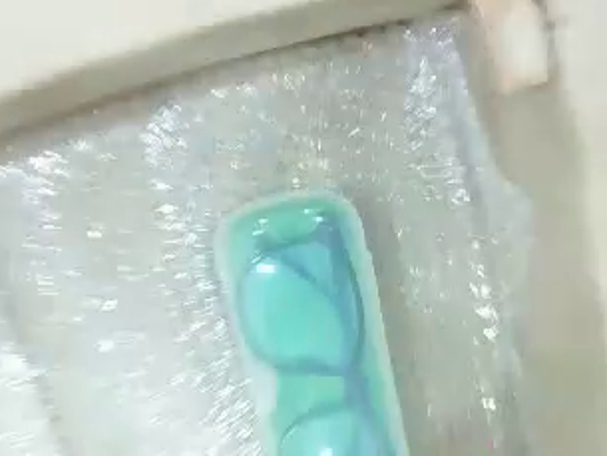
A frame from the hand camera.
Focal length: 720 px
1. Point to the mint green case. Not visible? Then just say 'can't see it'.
<317, 369>
